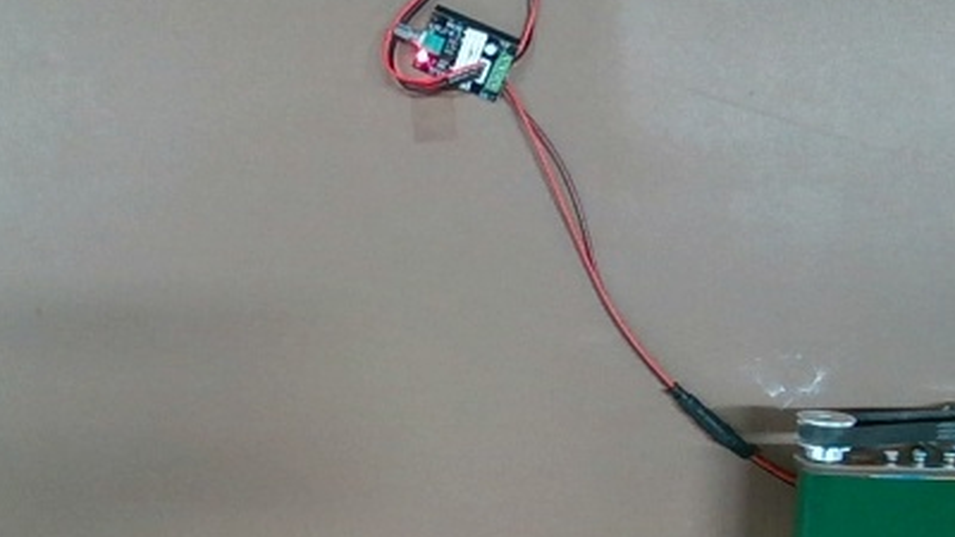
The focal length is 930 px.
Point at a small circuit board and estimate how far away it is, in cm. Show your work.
Position in the image: (457, 41)
Edges: (419, 34), (506, 71)
Span in the image = √((506 − 419)² + (71 − 34)²) = 95 px
Physical span ≈ 5.0 cm
Distance = focal length × physical span / span in the image = 930 × 5.0 / 95 = 48.9 cm
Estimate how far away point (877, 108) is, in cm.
49.1
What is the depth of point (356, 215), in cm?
51.5
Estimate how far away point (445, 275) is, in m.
0.518
